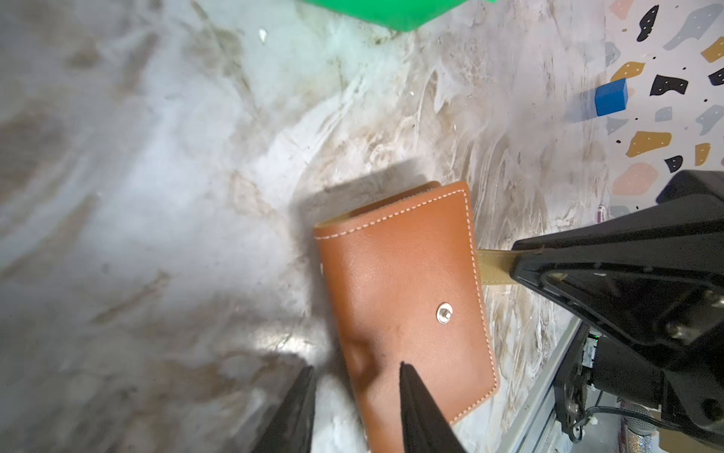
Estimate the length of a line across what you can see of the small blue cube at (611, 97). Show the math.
Physical size: about 4.0 cm
Edges: (607, 83), (615, 111)
Apparent size = sqrt((615 - 607)^2 + (111 - 83)^2) = 29 px
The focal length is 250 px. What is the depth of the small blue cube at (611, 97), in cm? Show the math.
Distance = focal length * physical size / apparent size = 250 * 4.0 / 29 = 34.5 cm
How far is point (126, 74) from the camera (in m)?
0.066
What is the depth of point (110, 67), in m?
0.064
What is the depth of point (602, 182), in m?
0.420
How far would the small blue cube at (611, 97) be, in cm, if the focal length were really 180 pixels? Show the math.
Distance = focal length * physical size / apparent size = 180 * 4.0 / 29 = 24.8 cm
